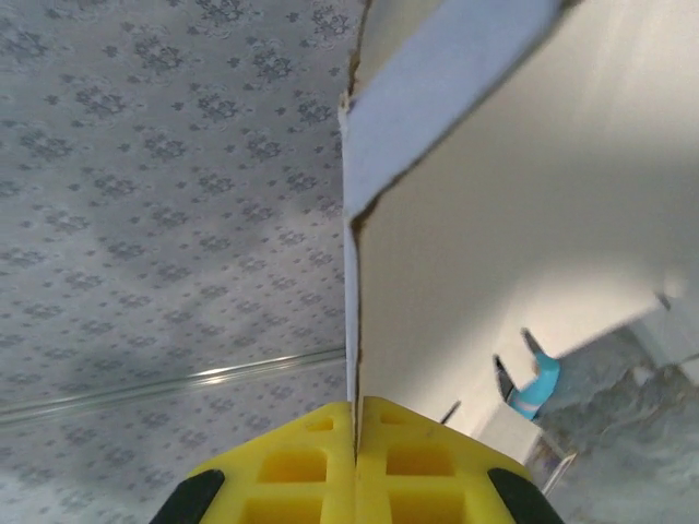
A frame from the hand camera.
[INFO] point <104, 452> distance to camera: 792 millimetres
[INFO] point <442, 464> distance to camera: 70 millimetres
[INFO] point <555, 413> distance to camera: 545 millimetres
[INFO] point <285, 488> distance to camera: 61 millimetres
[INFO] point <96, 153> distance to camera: 524 millimetres
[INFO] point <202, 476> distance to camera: 63 millimetres
